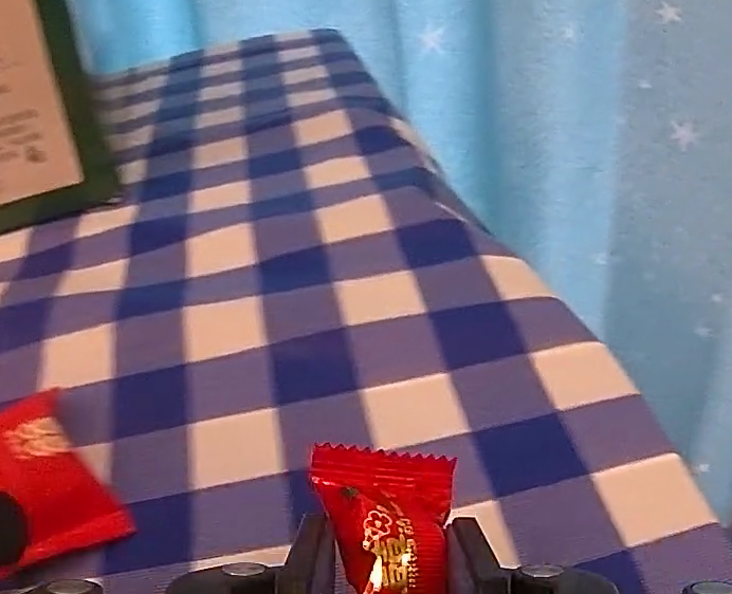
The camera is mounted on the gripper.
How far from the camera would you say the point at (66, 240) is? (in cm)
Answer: 35.8 cm
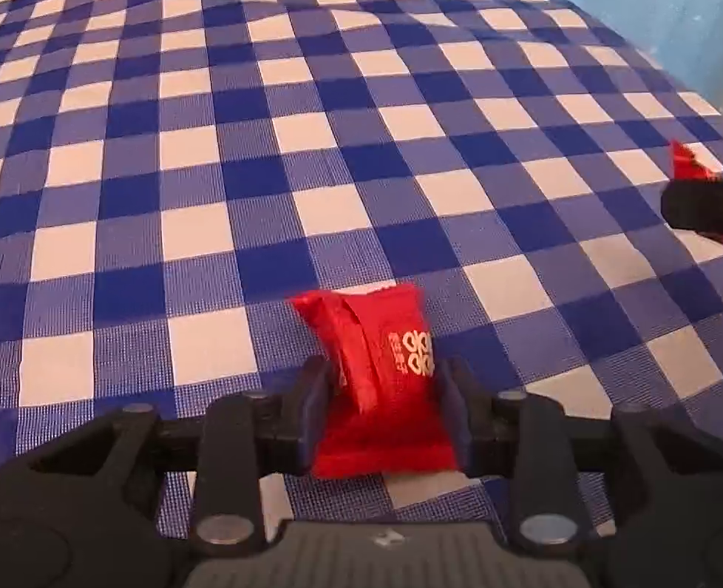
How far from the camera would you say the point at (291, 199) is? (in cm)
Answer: 22.8 cm
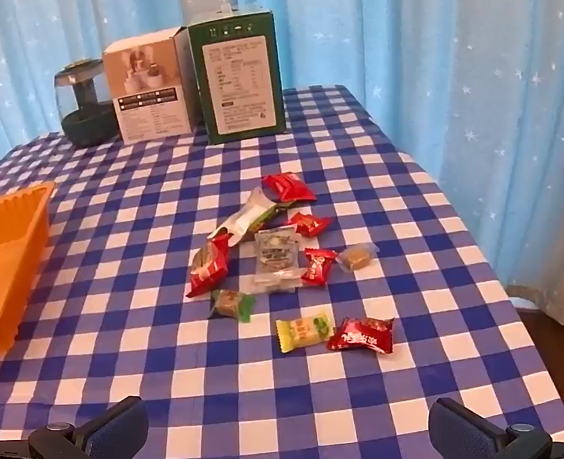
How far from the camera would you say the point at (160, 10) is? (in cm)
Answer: 95.6 cm
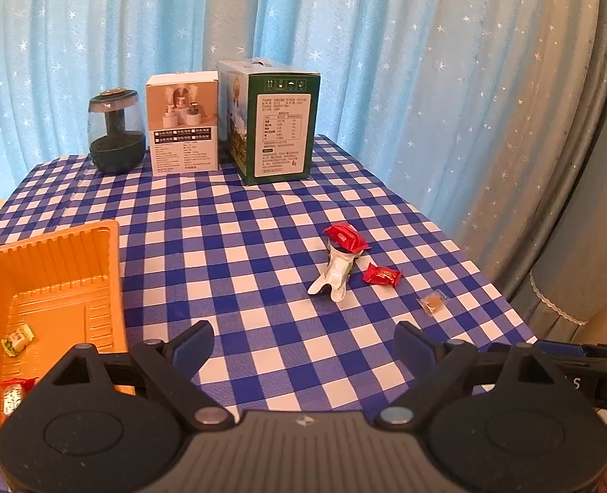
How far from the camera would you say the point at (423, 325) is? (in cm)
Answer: 35.7 cm
